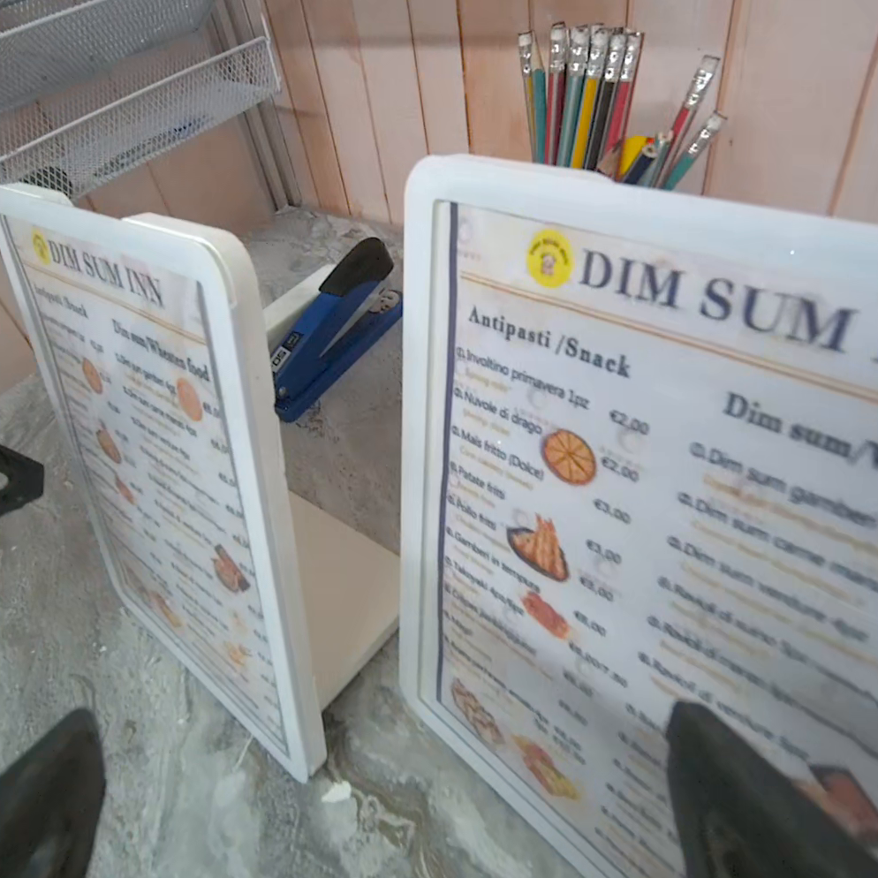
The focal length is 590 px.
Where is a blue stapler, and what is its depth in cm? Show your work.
Position in the image: (339, 310)
Endpoints: (291, 289), (358, 357)
Span in pixels = √((358 − 291)² + (357 − 289)²) = 95 px
True span ≈ 7.9 cm
Distance from the camera = focal length × true span / span in pixels = 590 × 7.9 / 95 = 49.1 cm
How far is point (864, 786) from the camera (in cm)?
13.0
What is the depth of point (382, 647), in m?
0.298
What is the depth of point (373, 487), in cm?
37.4
